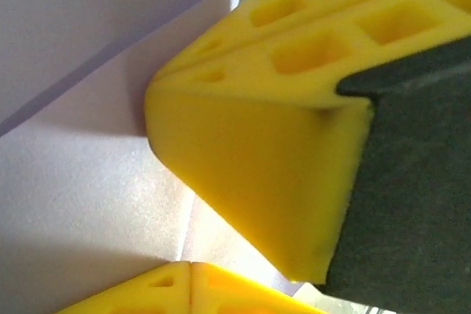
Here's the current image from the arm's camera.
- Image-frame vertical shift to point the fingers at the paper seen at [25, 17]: Up
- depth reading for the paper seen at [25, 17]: 0.06m
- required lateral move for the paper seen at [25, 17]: Left
